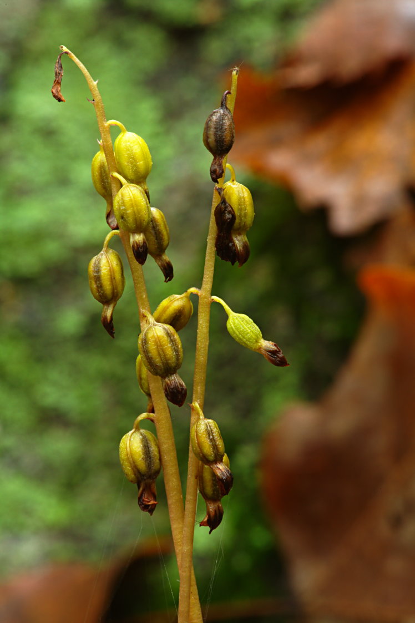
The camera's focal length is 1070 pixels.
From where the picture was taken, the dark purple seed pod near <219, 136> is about 13.4 cm away.
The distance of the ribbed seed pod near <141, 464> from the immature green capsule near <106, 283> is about 2.4 cm.
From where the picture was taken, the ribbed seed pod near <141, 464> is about 14.1 cm away.
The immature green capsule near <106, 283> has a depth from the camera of 14.0 cm.
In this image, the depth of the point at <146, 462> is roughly 14.1 cm.
